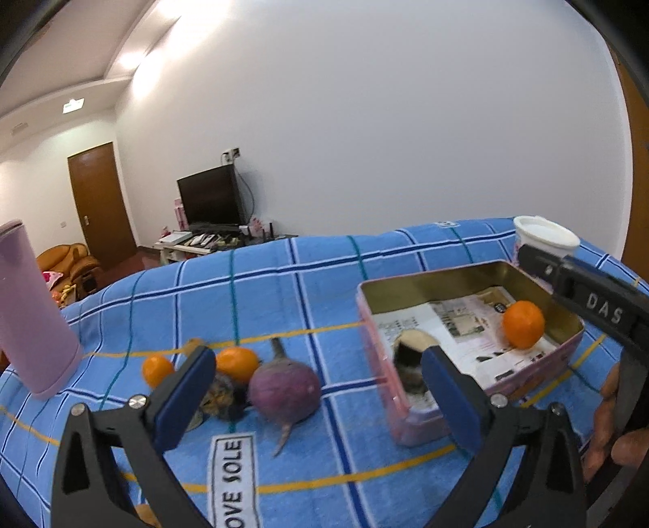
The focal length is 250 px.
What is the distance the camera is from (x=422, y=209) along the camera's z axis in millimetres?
1139

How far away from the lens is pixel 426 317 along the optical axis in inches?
9.78

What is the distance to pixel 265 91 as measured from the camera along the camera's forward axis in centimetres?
122.4

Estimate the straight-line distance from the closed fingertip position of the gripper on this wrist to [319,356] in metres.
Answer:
0.10

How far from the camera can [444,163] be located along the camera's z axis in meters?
0.97

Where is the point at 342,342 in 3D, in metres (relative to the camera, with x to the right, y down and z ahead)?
(0.024, 0.063, 0.239)

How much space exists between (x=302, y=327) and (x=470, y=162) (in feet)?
3.71

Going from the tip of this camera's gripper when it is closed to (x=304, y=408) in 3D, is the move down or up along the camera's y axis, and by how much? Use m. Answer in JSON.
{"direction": "down", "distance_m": 0.054}

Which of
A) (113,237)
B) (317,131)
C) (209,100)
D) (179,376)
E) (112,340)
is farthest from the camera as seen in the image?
(113,237)

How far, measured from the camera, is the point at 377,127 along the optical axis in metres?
1.05

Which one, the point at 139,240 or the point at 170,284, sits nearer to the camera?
the point at 170,284

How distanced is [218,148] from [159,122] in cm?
114.4

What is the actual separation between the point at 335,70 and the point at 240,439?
1485 millimetres

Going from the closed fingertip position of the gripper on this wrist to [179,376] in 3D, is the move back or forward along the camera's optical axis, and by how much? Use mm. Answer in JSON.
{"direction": "back", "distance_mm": 53}

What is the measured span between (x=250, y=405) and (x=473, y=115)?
1279 millimetres

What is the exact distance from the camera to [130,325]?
0.852 ft

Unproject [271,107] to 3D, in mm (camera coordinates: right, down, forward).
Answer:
(-282, -1060, 1265)

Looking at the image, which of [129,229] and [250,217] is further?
[129,229]

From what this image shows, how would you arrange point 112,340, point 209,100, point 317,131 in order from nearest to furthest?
point 112,340
point 317,131
point 209,100

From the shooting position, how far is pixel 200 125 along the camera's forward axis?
5.276 ft

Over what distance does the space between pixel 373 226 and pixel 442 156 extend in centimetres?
54.0

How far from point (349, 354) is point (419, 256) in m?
0.16

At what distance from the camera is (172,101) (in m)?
1.64

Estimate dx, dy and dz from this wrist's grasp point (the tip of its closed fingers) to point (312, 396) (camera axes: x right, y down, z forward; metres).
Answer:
(-0.003, 0.046, 0.026)

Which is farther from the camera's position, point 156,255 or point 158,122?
point 156,255

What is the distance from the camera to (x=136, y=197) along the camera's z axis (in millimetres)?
2830

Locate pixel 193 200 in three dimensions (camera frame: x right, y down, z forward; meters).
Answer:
(-1.024, -0.642, 1.807)
